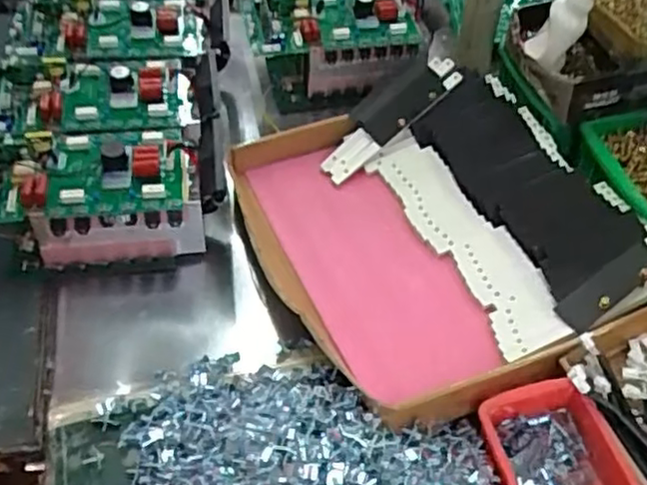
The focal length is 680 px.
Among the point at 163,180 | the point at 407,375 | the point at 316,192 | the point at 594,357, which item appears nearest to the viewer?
the point at 594,357

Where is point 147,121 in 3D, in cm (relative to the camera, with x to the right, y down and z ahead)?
(-22.2, -15.3, 86.6)

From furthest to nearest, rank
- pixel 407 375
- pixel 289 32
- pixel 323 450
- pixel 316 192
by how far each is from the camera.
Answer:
pixel 289 32
pixel 316 192
pixel 407 375
pixel 323 450

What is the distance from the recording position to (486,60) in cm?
107.6

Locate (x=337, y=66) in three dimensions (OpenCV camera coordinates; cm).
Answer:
(2.2, -26.8, 104.1)

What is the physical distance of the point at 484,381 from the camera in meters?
0.622

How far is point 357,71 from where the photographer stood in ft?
3.390

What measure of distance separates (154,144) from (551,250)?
473 millimetres

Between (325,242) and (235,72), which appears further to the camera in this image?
(235,72)

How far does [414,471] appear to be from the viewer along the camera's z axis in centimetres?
56.9

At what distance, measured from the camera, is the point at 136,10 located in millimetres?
1001

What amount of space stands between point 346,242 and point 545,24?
397 millimetres

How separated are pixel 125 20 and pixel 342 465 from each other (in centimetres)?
72.7

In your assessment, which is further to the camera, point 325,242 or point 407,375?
point 325,242

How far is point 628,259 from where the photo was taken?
0.699m

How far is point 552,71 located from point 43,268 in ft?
2.169

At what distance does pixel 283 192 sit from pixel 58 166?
0.911 feet

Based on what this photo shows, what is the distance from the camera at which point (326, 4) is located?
42.94 inches

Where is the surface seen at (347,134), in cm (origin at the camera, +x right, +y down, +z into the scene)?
(3.4, -15.0, 94.8)

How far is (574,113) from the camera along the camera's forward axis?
86.4 centimetres

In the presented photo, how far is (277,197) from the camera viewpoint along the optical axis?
0.906 m

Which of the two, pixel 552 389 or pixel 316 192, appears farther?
pixel 316 192

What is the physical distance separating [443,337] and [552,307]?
0.116 metres
